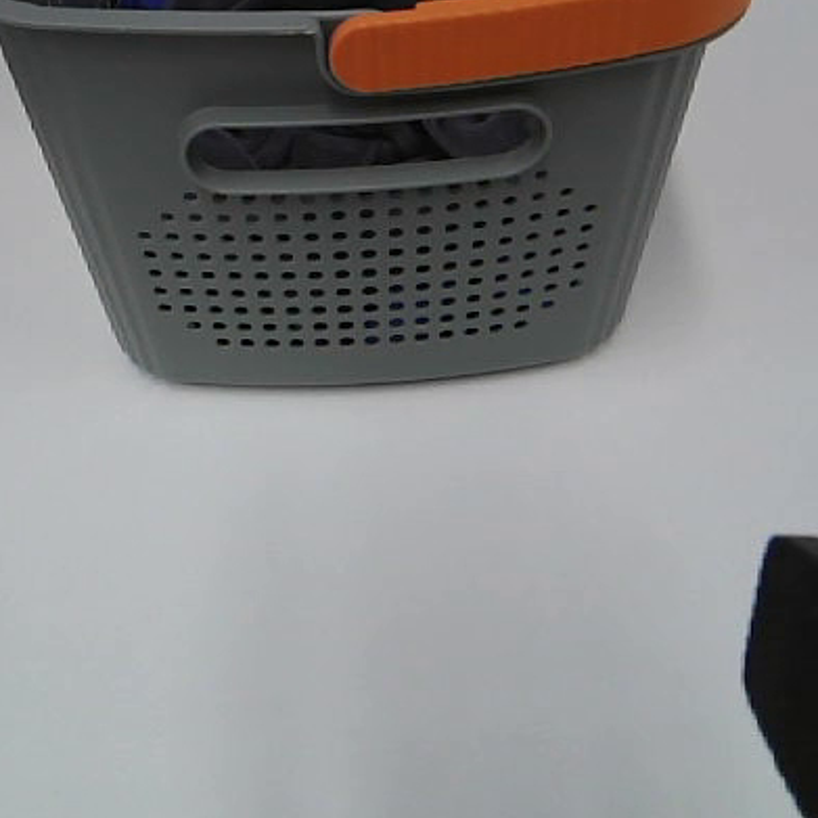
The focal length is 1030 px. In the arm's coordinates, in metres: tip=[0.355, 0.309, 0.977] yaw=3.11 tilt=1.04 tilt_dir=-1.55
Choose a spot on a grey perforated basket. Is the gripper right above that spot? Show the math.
Grey perforated basket: at (371, 287)
Where the gripper would land: below the image
Offset right in the image ≈ -0.001 m
Offset up in the image ≈ 0.215 m
Image right, in the arm's axes = (cos(yaw), sin(yaw)) = (cos(3.11), sin(3.11)) = (-1.000, 0.032)
Image up, in the arm's axes = (-sin(yaw), cos(yaw)) = (-0.032, -1.000)
Move = offset right · image right + offset up · image up = -0.001 · (-1.000, 0.032) + 0.215 · (-0.032, -1.000) = (-0.006, -0.215) m
Target = tip + move = (0.355, 0.309) + (-0.006, -0.215) = (0.349, 0.094) m
Distance to move = √((-0.006)² + (-0.215)²) = 0.215 m
Lined up (within 0.02 m)? 0.215 ≥ 0.02, so no
